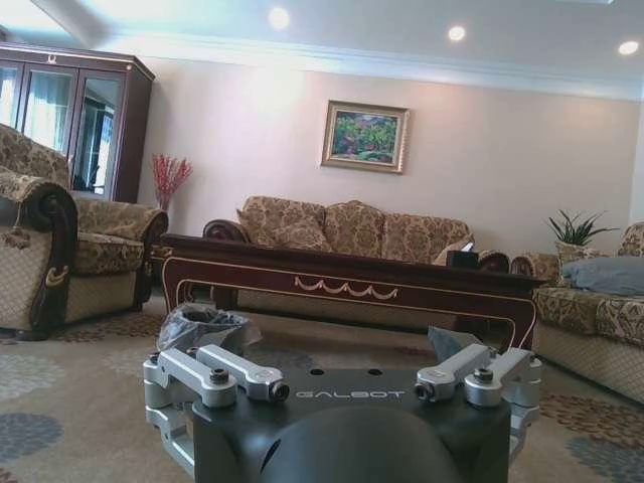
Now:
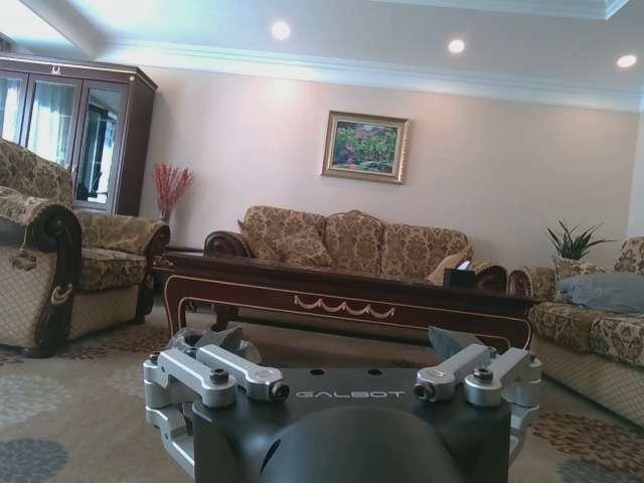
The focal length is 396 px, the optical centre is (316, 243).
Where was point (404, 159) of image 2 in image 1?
[403, 149]
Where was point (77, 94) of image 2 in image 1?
[74, 83]
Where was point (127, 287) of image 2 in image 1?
[124, 272]
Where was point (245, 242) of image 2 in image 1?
[243, 230]
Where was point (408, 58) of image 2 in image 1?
[407, 47]
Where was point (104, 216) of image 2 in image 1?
[100, 203]
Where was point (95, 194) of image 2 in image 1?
[92, 188]
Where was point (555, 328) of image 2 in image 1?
[559, 312]
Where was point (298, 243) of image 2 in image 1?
[297, 232]
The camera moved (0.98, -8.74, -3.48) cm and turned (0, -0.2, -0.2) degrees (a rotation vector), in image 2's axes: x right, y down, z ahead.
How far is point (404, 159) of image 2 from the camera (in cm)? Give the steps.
In image 1: (403, 149)
Lens distortion: small
Corrected for the turn = (403, 149) rotated by (0, 0.2, 0.2) degrees = (405, 149)
Parallax in y = 149 - 159 = -10 px
Pixels from centre = 149 - 243 = -94 px
Depth = (focal length * move down - pixels from centre * move ahead) / parallax = (396 * (-8.74) - (-94) * (-3.48)) / (-10) = (-3461.04 - 327.12) / (-10) = -3788.16 / (-10) = 378.8 cm
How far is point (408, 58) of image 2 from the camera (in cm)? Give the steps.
In image 1: (407, 47)
Lens distortion: small
Corrected for the turn = (407, 47) rotated by (0, 0.2, 0.2) degrees = (409, 47)
Parallax in y = 47 - 58 = -11 px
Pixels from centre = 47 - 243 = -196 px
Depth = (focal length * move down - pixels from centre * move ahead) / parallax = (396 * (-8.74) - (-196) * (-3.48)) / (-11) = (-3461.04 - 682.08) / (-11) = -4143.12 / (-11) = 376.6 cm
